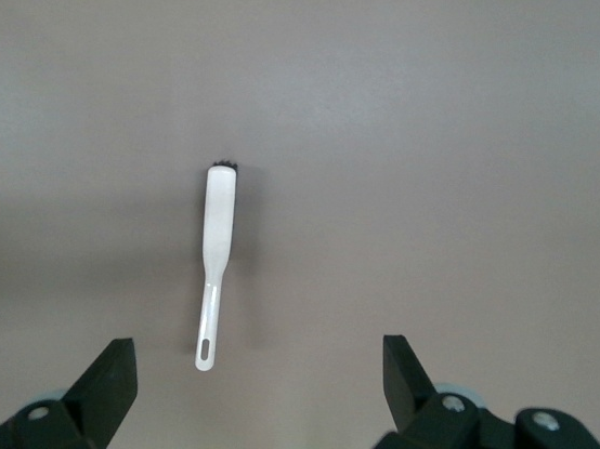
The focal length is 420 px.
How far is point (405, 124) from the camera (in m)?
0.615
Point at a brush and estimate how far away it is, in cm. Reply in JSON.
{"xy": [217, 254], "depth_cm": 58.5}
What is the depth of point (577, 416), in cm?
69.0
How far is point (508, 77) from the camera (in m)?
0.612
